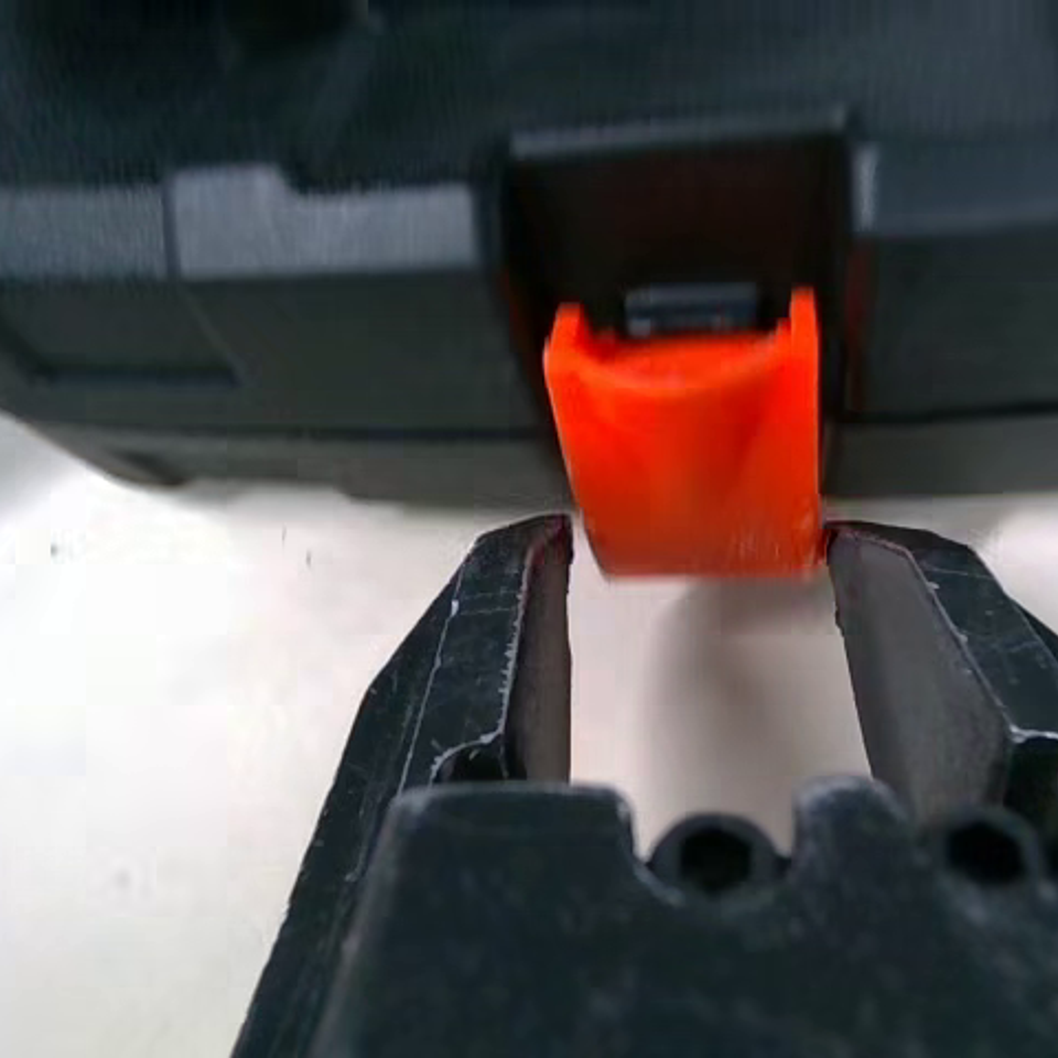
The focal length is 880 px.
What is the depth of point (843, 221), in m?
0.078
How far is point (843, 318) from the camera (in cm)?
8.3
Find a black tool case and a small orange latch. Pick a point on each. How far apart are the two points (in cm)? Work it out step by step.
Black tool case: pixel (265, 236), depth: about 8.7 cm
Small orange latch: pixel (686, 430), depth: about 9.0 cm
Offset across the image: about 4.7 cm
Depth offset = 9.0 - 8.7 = 0.3 cm
Straight-line distance = sqrt(offset across the image^2 + depth offset^2) = sqrt(4.7^2 + 0.3^2) = 4.7 cm
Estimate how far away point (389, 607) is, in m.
0.135
